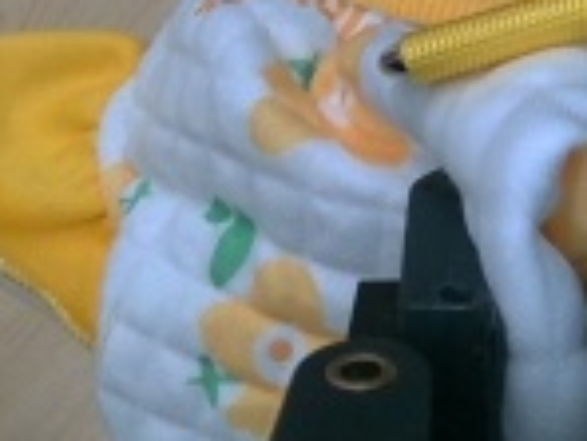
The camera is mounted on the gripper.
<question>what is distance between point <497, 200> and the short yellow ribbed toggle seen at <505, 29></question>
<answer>I get 2.0 centimeters.</answer>
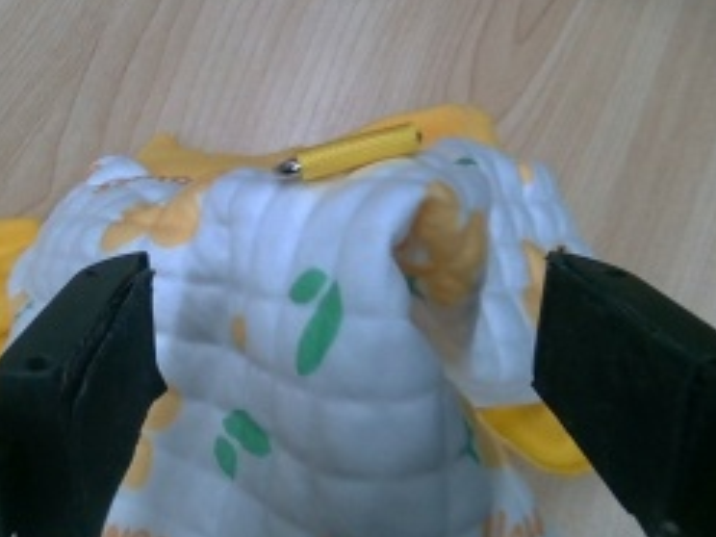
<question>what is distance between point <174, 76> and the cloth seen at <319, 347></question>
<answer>I get 14.0 centimeters.</answer>
